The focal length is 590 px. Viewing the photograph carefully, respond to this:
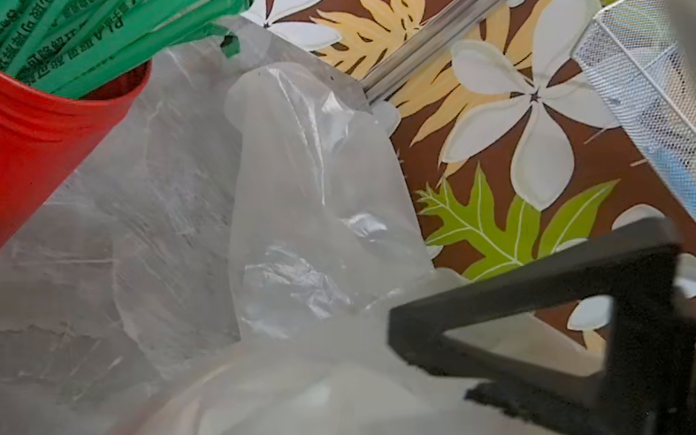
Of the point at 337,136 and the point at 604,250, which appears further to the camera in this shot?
the point at 337,136

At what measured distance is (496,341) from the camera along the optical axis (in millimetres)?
190

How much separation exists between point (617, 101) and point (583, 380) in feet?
1.734

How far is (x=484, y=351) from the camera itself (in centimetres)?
18.7

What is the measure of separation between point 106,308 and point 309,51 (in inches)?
21.53

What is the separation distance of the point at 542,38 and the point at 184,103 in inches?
19.43

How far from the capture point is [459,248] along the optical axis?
2.683ft

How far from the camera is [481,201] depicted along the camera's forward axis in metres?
0.808

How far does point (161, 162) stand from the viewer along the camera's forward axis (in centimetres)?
45.4

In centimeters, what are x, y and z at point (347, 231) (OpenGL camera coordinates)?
(-0.5, -1.1, -54.7)

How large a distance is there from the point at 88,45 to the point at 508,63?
2.190 feet

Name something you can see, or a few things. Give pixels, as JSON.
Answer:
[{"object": "clear plastic carrier bag", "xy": [307, 224]}]

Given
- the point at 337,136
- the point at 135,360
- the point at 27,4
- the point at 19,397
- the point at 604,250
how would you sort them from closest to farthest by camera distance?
the point at 604,250 → the point at 27,4 → the point at 19,397 → the point at 135,360 → the point at 337,136

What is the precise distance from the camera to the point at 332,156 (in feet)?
1.883

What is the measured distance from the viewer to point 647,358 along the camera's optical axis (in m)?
0.175

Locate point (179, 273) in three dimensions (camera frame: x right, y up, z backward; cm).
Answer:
(-12.3, -3.7, -41.5)

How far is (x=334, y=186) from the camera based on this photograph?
565 millimetres
